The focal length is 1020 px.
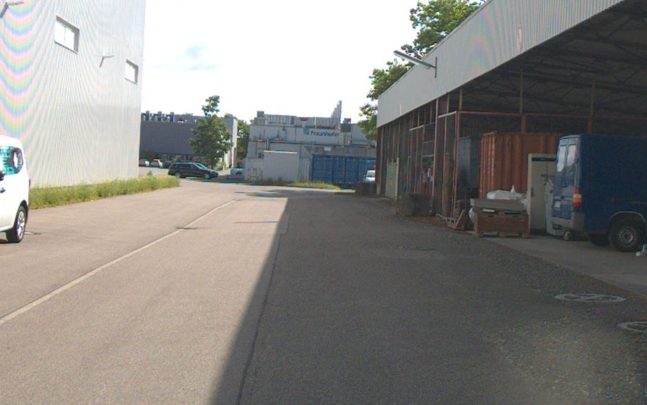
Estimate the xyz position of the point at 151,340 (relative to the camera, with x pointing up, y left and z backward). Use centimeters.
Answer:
(-119, 156, -919)

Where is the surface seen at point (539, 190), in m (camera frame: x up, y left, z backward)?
(0.29, -5.40, -25.69)

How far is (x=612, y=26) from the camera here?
2686 centimetres

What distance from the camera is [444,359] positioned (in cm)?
835

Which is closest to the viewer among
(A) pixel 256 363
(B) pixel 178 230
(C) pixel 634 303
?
(A) pixel 256 363

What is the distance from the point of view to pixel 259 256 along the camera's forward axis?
1750 cm

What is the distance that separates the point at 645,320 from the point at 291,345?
4110 millimetres

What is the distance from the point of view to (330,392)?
7.13 meters

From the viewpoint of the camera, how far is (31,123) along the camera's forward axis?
36144 millimetres

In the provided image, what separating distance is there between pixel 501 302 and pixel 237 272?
4.31 m

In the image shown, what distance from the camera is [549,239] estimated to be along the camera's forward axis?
930 inches

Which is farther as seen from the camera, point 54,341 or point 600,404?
point 54,341

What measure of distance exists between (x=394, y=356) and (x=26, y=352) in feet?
10.1

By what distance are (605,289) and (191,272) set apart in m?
5.80

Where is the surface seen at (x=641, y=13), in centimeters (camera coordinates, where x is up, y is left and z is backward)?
(413, -727, -2344)

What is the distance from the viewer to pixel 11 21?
108 ft

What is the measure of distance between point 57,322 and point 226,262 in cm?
634

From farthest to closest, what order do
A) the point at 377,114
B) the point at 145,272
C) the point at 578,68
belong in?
the point at 377,114, the point at 578,68, the point at 145,272

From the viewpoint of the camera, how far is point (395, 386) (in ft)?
24.0

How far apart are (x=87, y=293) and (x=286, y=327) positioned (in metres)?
3.37

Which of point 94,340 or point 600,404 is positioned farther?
point 94,340

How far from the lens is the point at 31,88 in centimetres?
3596

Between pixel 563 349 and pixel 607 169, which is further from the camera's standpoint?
pixel 607 169
